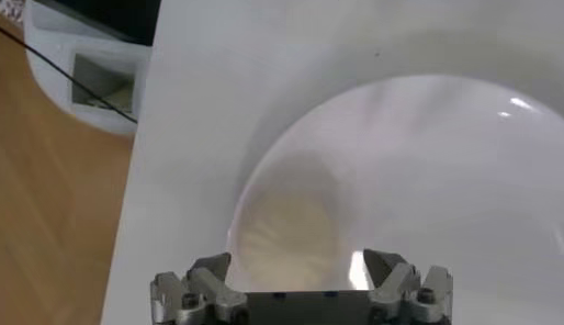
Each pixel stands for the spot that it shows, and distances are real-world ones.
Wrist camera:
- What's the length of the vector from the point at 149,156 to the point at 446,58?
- 0.270 m
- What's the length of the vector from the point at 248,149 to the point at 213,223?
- 0.072 m
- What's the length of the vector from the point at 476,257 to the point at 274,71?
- 0.228 m
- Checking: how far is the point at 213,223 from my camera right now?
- 0.318 m
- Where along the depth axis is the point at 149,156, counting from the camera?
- 0.331 m
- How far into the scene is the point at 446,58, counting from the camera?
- 0.302 m
